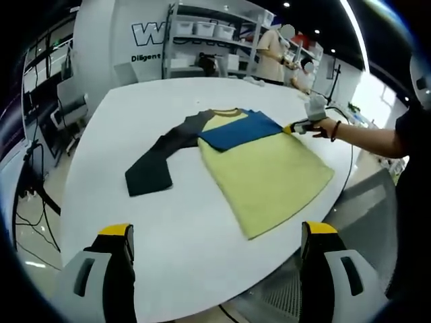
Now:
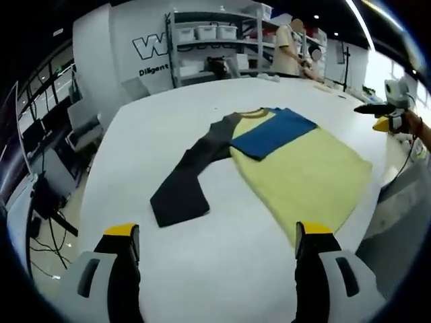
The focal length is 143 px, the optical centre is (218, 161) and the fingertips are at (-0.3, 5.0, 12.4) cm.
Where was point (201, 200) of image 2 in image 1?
[166, 177]
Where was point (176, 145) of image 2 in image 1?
[154, 130]
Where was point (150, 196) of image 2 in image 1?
[125, 170]
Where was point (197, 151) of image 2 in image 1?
[169, 137]
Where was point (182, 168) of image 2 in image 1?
[155, 150]
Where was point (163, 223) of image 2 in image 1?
[133, 192]
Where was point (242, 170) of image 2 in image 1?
[205, 158]
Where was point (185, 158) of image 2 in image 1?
[158, 142]
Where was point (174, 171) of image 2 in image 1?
[148, 151]
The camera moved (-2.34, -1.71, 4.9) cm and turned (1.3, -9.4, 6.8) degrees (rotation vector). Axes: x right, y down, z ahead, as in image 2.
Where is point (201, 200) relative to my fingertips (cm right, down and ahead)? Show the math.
In image 1: (166, 177)
Lens distortion: small
Corrected for the turn = (166, 177) rotated by (-1.3, 9.4, -6.8) degrees = (193, 184)
Parallax in y = 184 − 200 = -16 px
Pixels from centre = 184 − 161 = 23 px
Depth = (focal length × move down − pixels from centre × move ahead) / parallax = (143 × (-1.71) − 23 × 4.9) / (-16) = (-244.53 − 112.7) / (-16) = -357.23 / (-16) = 22.3 cm
Right of the camera ≈ -2.7 cm
Down from the camera ≈ 6.3 cm
Offset = (right, down, depth) − fingertips = (-2.7, 6.3, 22.3) − (-0.3, 5.0, 12.4) = (-2.4, 1.3, 9.9) cm
Between the fingers? no
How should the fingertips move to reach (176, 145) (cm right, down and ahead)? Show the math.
In image 1: (154, 130)
Lens distortion: small
Corrected for the turn = (154, 130) rotated by (-1.3, 9.4, -6.8) degrees = (178, 141)
Parallax in y = 141 − 145 = -4 px, too small to triangulate
Estimated depth ≈ 35.5 cm
Right of the camera ≈ -10.7 cm
Down from the camera ≈ -4.3 cm
Offset = (right, down, depth) − fingertips = (-10.7, -4.3, 35.5) − (-0.3, 5.0, 12.4) = (-10.4, -9.3, 23.1) cm
Between the fingers? no
